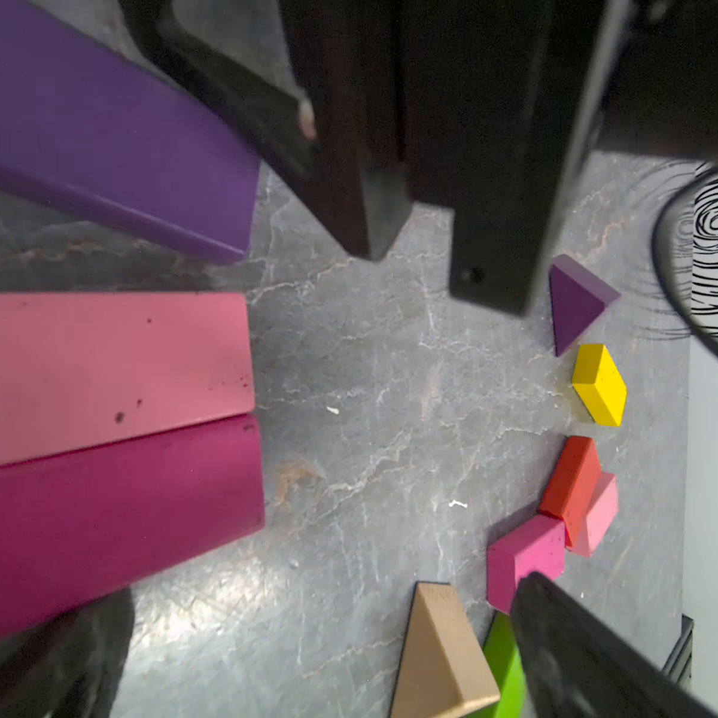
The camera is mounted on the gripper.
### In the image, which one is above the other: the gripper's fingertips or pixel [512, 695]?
the gripper's fingertips

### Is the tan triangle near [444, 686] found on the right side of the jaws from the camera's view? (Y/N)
Y

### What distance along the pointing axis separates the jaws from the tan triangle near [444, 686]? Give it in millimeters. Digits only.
20

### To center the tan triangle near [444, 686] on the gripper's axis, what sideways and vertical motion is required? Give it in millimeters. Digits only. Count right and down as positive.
(47, 79)

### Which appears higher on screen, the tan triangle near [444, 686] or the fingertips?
the fingertips

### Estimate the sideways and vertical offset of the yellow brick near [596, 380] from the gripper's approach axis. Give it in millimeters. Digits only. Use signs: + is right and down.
(182, 40)

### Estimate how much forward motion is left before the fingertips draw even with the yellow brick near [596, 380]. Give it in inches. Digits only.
6.6

